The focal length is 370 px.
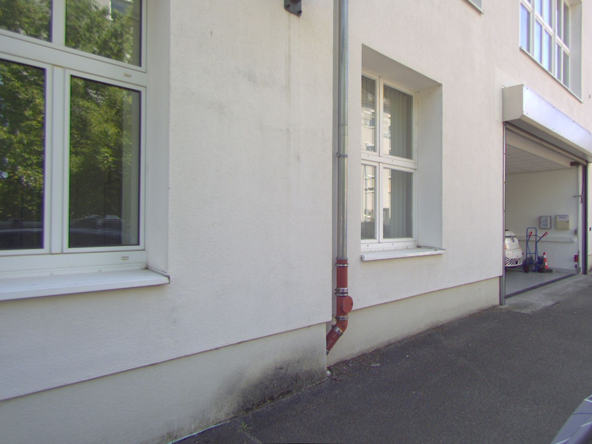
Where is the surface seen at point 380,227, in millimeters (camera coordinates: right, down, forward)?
(1128, 67, 4866)

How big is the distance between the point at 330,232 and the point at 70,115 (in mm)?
2254

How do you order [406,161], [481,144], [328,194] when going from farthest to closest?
[481,144]
[406,161]
[328,194]

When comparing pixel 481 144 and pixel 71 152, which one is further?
pixel 481 144

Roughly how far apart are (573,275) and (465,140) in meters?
7.10

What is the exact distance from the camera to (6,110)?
5.98 metres

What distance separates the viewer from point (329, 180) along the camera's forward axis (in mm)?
3497

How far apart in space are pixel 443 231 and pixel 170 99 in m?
4.07

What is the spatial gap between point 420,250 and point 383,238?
0.51m

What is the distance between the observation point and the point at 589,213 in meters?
10.6

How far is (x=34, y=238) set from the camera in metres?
6.25

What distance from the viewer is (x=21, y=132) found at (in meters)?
6.13

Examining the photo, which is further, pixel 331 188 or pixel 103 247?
pixel 331 188

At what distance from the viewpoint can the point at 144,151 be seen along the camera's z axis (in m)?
2.73

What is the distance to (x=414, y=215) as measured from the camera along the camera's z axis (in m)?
5.43

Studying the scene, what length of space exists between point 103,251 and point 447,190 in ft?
14.5

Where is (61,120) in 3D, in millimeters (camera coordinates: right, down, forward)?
(-1544, -647, 2444)

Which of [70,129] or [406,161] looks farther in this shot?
[406,161]

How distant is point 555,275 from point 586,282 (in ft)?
3.18

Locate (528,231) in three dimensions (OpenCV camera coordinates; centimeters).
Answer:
(715, 29, 1117)

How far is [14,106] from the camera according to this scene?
5.71 metres

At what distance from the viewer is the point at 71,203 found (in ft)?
8.15

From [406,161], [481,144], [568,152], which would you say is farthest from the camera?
[568,152]
